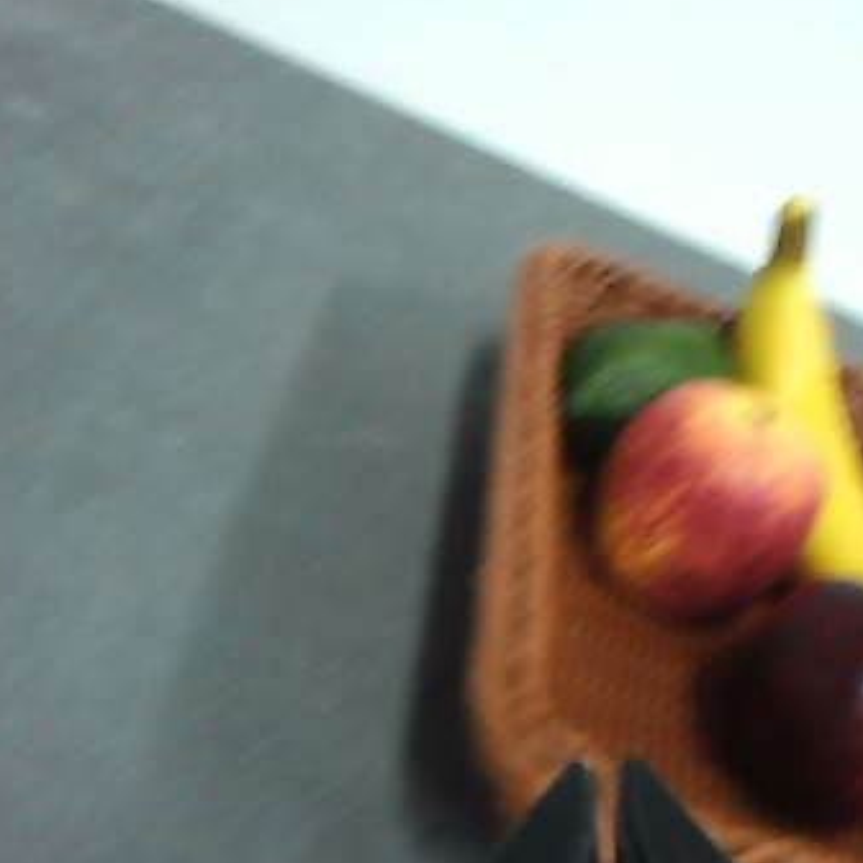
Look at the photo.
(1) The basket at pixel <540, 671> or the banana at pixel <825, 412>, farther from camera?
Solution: the banana
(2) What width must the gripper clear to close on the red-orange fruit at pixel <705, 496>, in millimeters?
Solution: 70 mm
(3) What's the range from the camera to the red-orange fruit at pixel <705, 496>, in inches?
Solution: 13.4 in
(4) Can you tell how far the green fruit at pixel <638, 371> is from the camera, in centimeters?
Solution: 40.0 cm
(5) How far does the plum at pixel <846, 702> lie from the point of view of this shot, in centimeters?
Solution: 29.8 cm
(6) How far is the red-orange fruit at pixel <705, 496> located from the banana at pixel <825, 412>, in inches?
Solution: 4.1 in
